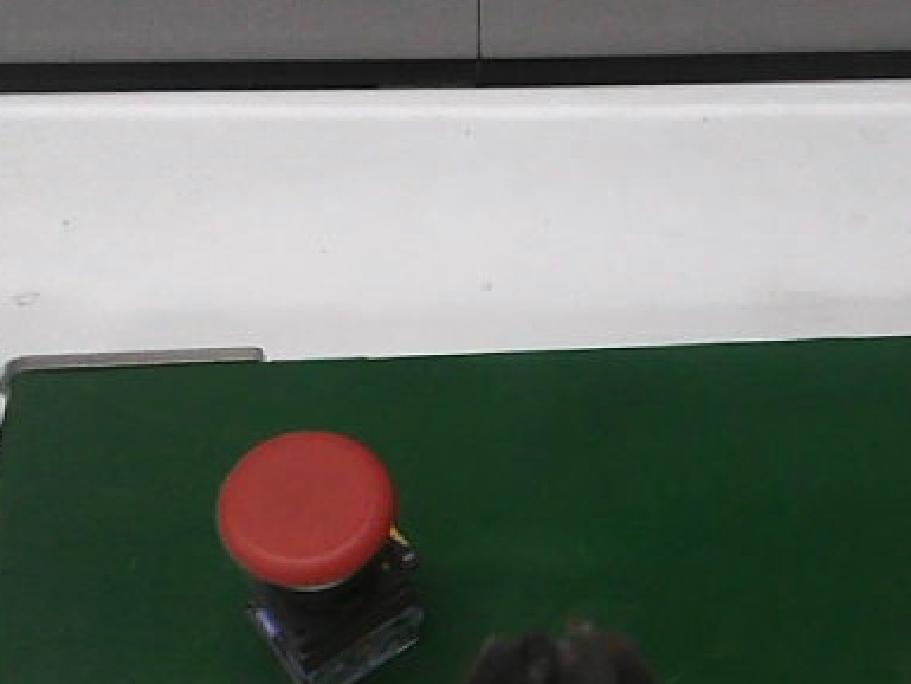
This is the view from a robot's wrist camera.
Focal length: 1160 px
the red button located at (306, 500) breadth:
4cm.
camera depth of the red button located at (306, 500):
26cm.
